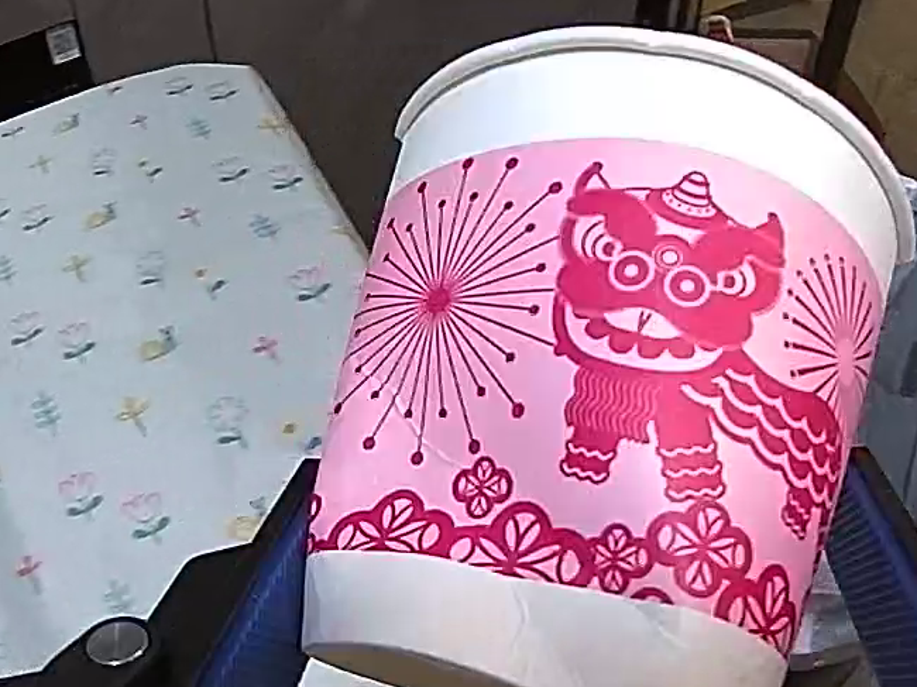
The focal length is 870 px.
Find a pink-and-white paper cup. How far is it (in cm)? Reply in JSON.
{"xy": [634, 253], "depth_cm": 9.4}
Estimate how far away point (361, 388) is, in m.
0.10
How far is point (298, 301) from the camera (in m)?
0.36
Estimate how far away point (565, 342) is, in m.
0.09
